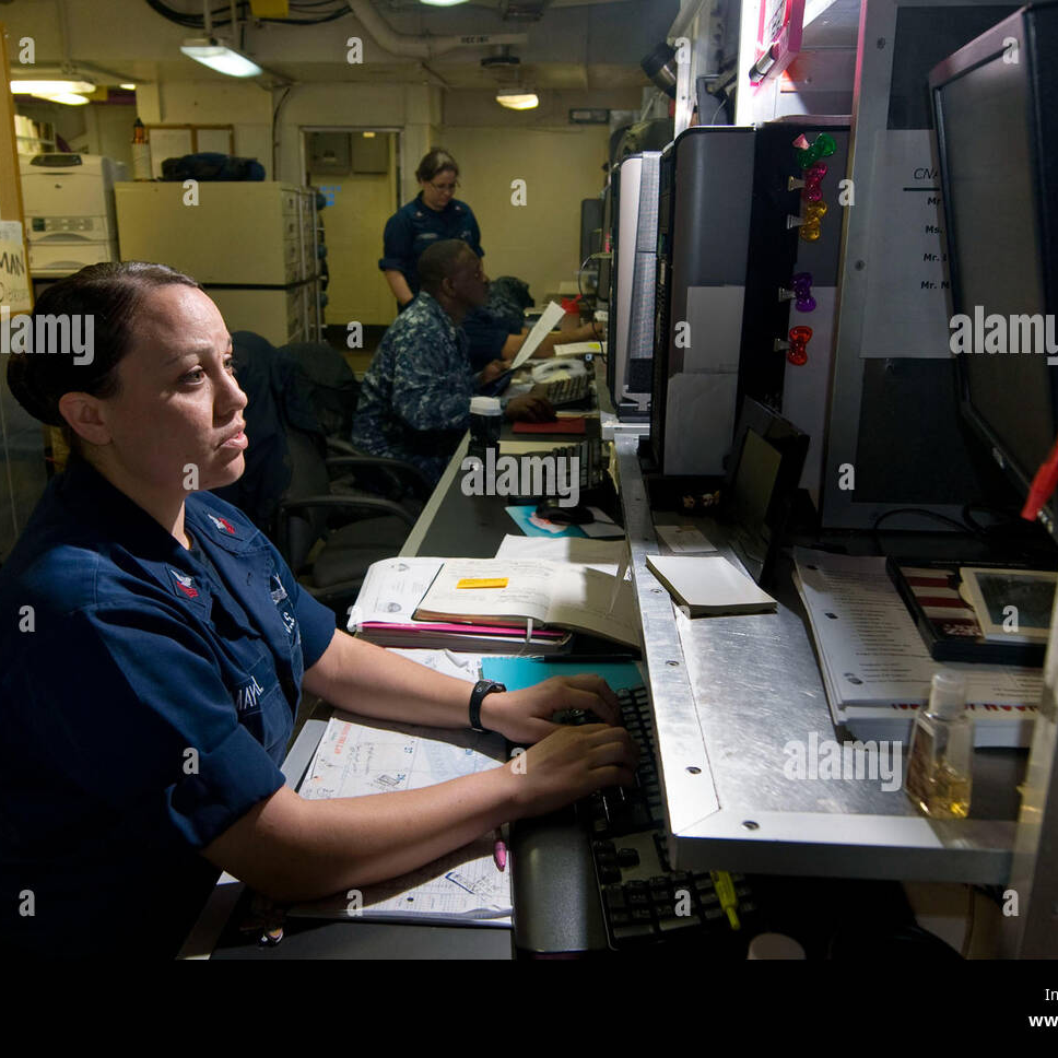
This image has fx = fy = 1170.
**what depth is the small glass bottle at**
I'd say 36 inches.

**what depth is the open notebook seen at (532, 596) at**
I'd say 65 inches.

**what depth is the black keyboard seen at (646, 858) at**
I'd say 44 inches.

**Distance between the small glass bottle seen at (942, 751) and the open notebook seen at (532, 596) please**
Close to 31 inches.

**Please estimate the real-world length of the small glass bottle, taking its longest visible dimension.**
5 inches end to end.

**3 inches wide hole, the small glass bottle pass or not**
yes

